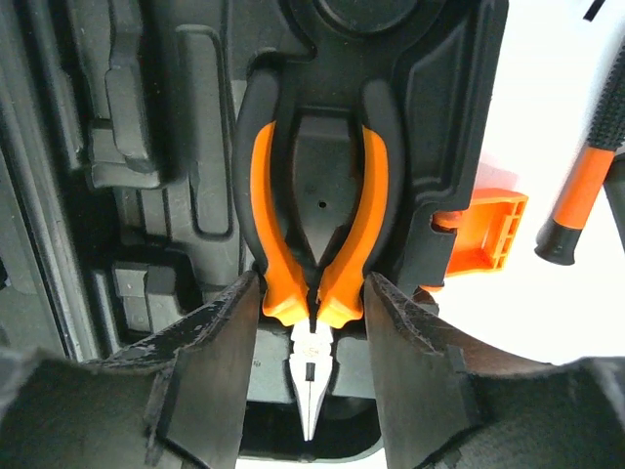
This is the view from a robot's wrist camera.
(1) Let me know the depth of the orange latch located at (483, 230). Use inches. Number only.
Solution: 6.5
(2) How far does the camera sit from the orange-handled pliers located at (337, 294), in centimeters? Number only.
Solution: 14.8
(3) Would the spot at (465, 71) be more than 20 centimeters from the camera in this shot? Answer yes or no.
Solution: No
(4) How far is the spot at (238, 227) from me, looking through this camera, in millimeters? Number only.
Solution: 157
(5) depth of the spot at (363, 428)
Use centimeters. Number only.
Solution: 19.9
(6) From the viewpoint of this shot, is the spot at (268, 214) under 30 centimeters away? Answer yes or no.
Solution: Yes
